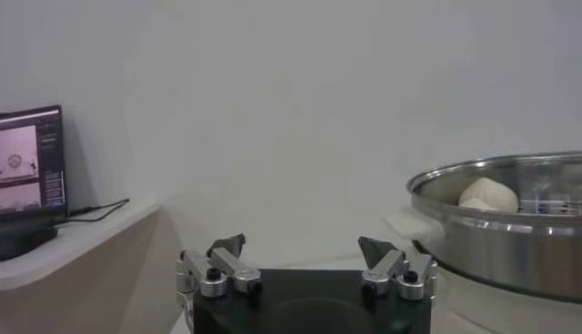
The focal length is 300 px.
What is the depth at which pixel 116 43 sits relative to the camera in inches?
25.74

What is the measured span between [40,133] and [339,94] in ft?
2.206

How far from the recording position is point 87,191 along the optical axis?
699 millimetres

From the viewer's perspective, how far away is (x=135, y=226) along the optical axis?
70.4 centimetres

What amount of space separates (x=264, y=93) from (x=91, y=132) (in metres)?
0.410

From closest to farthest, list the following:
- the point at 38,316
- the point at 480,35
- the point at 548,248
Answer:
the point at 548,248, the point at 480,35, the point at 38,316

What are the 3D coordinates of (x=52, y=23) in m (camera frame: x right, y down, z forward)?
(-0.533, -0.322, 0.658)

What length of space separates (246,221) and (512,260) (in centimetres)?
53.2

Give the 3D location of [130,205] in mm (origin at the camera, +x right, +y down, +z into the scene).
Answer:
(-361, 83, 662)

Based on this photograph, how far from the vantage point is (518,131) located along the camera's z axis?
0.626m

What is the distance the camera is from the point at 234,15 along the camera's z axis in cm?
63.1

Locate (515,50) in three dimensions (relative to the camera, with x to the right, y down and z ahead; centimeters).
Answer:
(45.4, -24.0, 60.3)

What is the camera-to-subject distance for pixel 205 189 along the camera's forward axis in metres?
0.687

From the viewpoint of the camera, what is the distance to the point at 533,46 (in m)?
0.599

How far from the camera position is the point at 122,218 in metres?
0.570

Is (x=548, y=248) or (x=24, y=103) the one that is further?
(x=24, y=103)

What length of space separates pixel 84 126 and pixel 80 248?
0.359 metres

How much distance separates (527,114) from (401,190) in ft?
0.987

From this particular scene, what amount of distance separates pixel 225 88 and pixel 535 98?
653 millimetres

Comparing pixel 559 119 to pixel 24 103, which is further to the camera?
pixel 24 103

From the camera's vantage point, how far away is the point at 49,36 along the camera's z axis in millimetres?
662

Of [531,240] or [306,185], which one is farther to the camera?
[306,185]

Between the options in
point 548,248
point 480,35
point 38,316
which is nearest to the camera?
point 548,248
